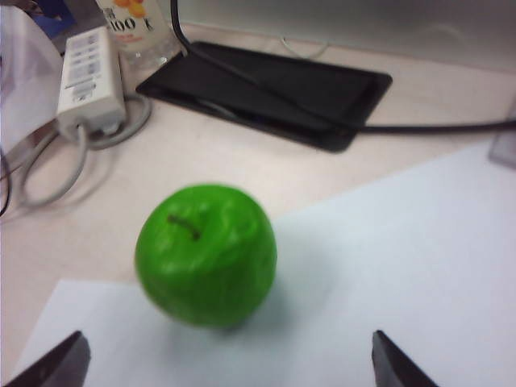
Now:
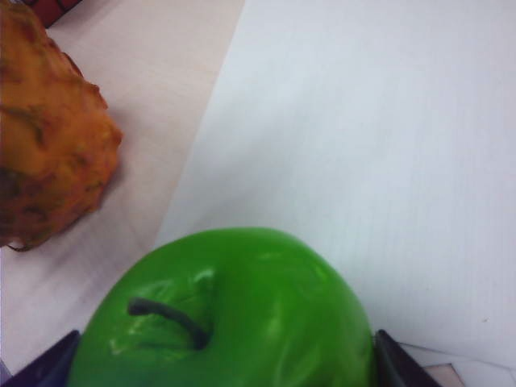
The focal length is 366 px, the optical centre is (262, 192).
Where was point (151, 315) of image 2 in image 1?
moved
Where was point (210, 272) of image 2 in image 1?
moved
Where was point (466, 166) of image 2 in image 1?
out of view
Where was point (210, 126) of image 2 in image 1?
out of view
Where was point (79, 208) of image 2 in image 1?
out of view
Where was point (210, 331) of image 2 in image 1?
on the gripper
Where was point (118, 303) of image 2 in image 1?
on the gripper
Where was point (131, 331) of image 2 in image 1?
moved
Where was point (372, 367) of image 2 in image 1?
on the gripper
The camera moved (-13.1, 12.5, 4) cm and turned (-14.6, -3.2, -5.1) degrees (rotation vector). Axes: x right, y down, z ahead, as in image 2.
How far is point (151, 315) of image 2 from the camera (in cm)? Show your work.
In image 1: it moved, so can't triangulate
Depth by eye ≈ 9.1 cm
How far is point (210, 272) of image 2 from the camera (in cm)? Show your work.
In image 1: it moved, so can't triangulate
Depth by eye ≈ 9.9 cm
